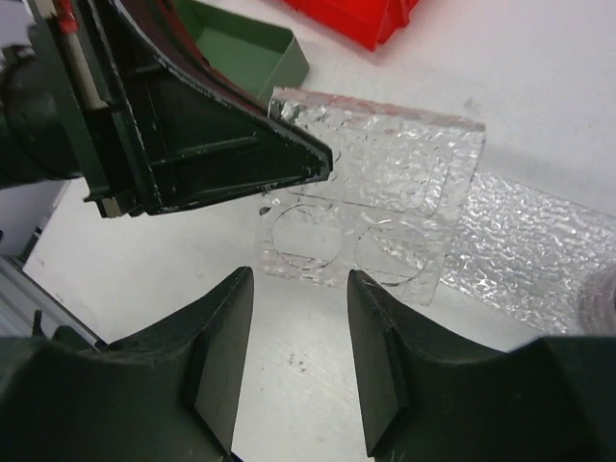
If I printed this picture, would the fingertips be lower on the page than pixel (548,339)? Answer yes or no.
No.
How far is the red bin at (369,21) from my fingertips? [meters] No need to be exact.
0.36 m.
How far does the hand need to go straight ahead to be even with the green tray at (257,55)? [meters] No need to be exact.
0.41 m.
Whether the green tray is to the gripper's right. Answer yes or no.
No.
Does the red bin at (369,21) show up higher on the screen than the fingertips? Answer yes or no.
Yes.
